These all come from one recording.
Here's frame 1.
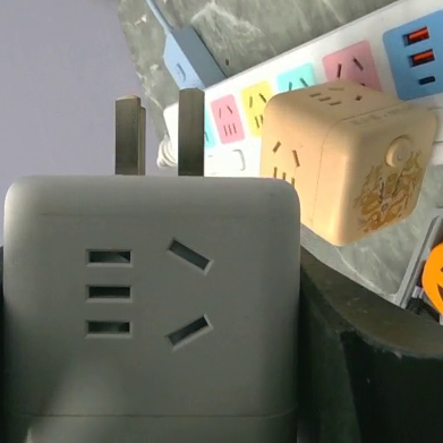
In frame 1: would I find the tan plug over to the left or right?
right
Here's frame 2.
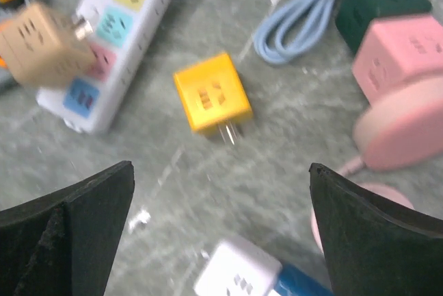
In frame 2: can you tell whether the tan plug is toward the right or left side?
left
